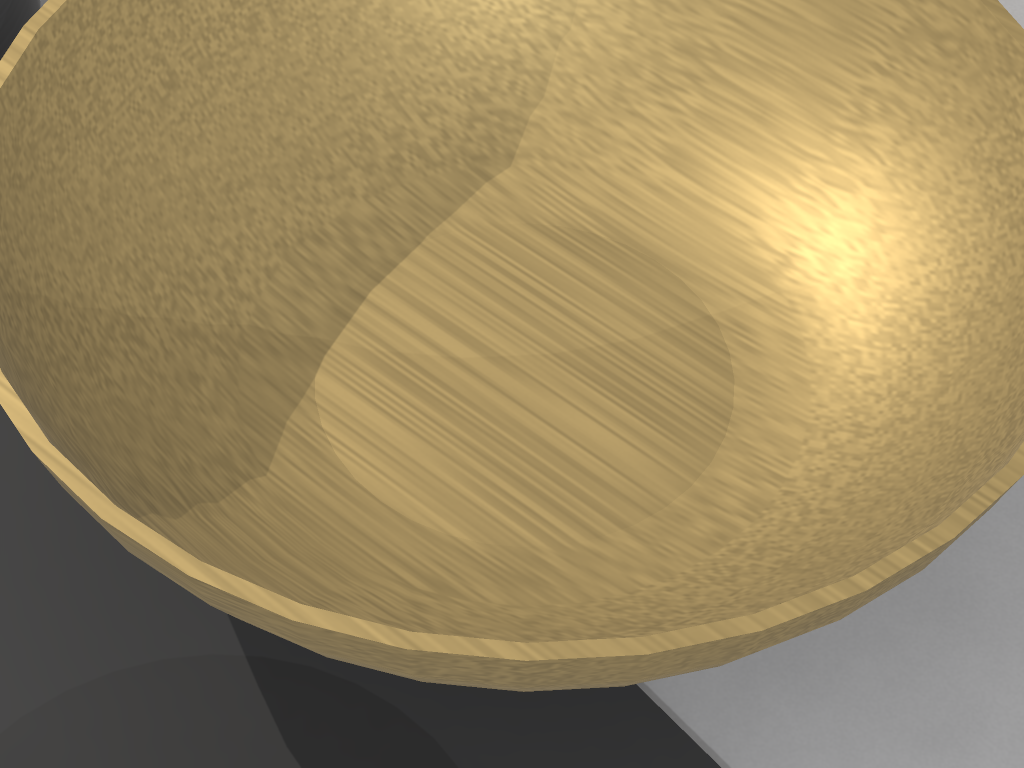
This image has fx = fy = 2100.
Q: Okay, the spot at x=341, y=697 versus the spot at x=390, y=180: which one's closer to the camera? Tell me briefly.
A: The spot at x=341, y=697.
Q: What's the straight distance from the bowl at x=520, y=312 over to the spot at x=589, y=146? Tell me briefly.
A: 0.04 m or so.
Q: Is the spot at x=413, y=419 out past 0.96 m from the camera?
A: No
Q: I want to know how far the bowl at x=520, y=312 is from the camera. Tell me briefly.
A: 0.41 m from the camera.
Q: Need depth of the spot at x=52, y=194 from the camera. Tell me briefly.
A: Close to 0.38 m.
